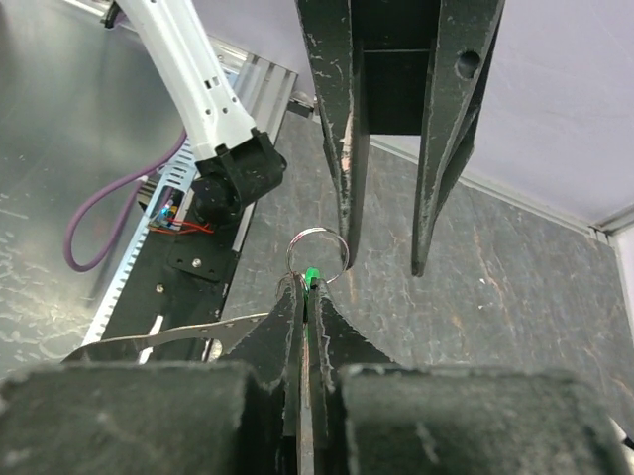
Are the camera and the surface at 613,348 separated by more than 200 centimetres? -> no
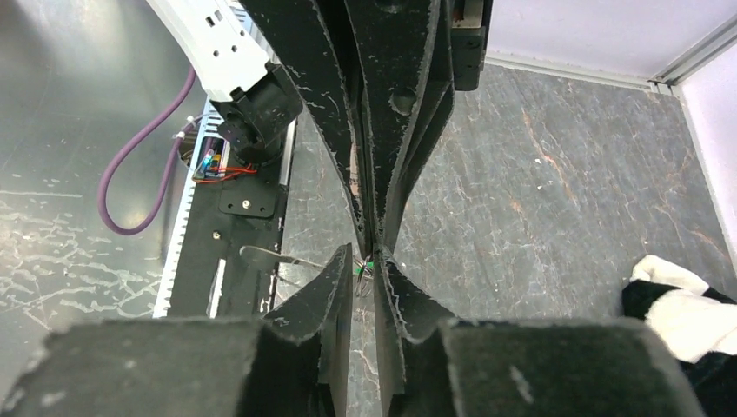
Are the camera and the surface at 168,221 separated by more than 100 centimetres? -> no
